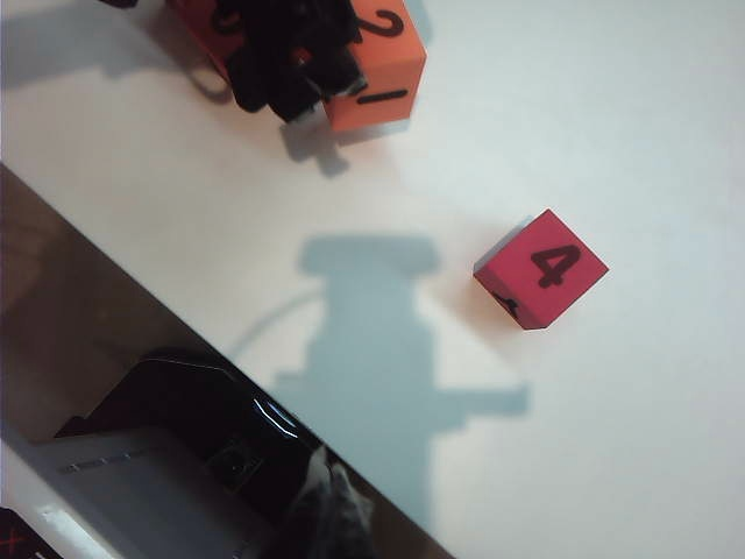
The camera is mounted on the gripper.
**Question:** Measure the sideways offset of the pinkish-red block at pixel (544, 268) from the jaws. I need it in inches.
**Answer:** 4 in right

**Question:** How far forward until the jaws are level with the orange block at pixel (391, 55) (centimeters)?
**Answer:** About 24 cm

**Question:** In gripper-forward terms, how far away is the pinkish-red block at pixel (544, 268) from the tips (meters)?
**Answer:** About 0.20 m

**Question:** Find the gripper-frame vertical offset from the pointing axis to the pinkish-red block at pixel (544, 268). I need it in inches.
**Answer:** 3 in down

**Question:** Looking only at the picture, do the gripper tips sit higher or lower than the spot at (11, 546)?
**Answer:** Higher

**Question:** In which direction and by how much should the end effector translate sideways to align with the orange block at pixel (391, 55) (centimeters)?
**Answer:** 1 cm right

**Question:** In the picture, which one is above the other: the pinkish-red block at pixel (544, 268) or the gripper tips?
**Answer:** The pinkish-red block at pixel (544, 268)

